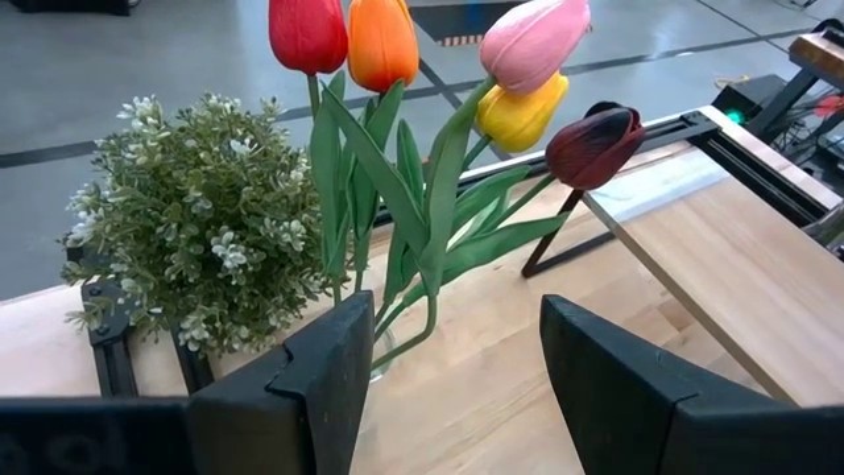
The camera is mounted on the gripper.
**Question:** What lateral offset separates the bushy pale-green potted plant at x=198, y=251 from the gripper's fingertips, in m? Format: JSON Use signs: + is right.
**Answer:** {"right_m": -0.141}

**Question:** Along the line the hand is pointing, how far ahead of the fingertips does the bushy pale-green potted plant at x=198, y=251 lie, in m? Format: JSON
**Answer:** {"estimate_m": 0.131}

